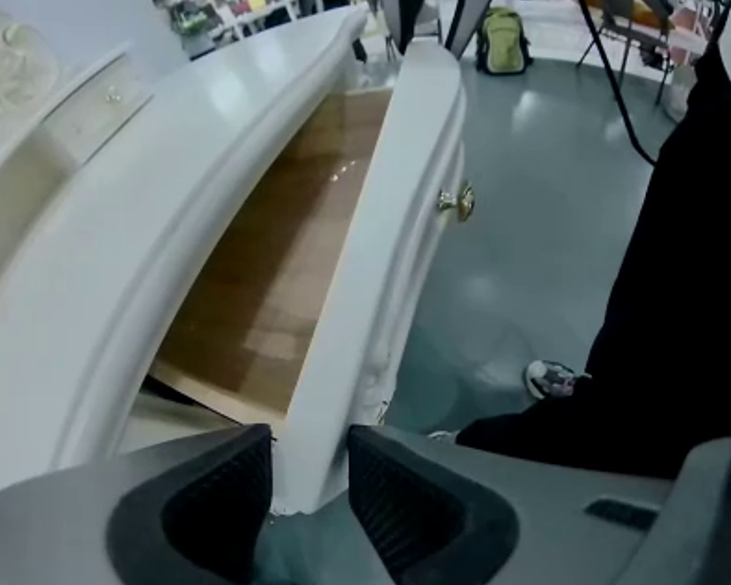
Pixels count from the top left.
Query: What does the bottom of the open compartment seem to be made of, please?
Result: It seems to be made of smooth, brown wood.
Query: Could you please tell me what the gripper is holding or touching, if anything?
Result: The edge of a white drawer front
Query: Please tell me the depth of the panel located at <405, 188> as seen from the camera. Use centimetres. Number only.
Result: 13.4
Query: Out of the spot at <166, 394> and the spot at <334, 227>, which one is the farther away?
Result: spot at <334, 227>
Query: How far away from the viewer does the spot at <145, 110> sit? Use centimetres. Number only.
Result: 25.2
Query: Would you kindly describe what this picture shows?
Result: A gripper's two dark jaws are at the edge of an open drawer in a white piece of furniture, with a person in black trousers standing to the right and a green backpack on the shiny floor behind.
